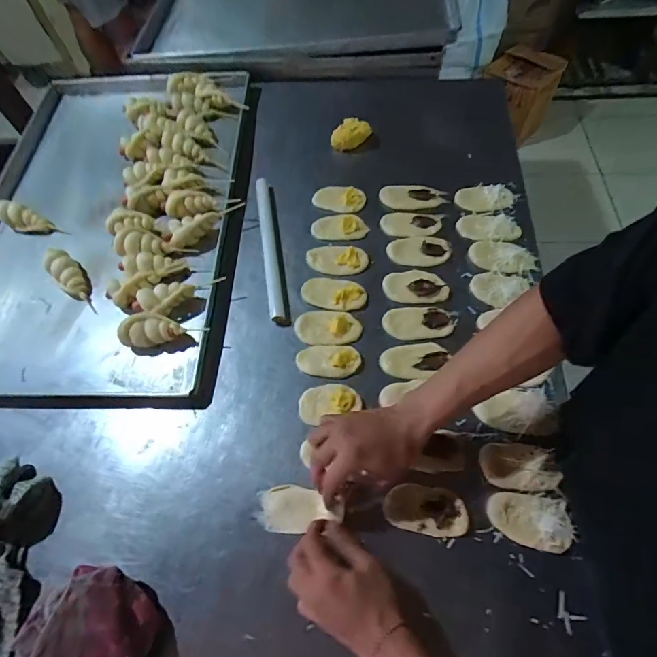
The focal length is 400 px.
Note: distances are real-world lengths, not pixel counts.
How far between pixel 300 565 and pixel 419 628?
0.499 ft

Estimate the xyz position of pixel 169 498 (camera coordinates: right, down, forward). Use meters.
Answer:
(-0.201, 0.215, 0.504)

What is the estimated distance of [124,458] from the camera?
0.533m

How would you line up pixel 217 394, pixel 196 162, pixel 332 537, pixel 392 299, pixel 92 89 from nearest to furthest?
pixel 332 537, pixel 217 394, pixel 392 299, pixel 196 162, pixel 92 89

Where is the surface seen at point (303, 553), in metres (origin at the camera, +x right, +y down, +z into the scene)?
(-0.026, 0.237, 0.421)

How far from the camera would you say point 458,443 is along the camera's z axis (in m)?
0.505

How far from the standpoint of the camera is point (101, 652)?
0.379 meters

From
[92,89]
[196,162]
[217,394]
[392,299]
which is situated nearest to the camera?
[217,394]

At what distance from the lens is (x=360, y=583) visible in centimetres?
39.4

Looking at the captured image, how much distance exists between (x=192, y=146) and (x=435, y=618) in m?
0.825

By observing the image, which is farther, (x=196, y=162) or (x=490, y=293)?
(x=196, y=162)

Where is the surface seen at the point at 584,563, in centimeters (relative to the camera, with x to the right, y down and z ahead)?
(28.6, 26.3, 44.6)

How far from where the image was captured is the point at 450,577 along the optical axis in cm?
45.5

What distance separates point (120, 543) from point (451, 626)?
0.395 meters

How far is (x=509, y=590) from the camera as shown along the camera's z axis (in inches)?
17.64

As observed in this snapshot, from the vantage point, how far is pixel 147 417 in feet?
1.825

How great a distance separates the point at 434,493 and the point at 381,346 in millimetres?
216

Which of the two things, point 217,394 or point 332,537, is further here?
point 217,394

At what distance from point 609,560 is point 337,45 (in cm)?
94.8

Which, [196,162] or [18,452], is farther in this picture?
[196,162]

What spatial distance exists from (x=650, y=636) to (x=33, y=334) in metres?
0.875

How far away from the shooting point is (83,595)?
40.0 cm

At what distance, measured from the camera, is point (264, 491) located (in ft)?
1.640
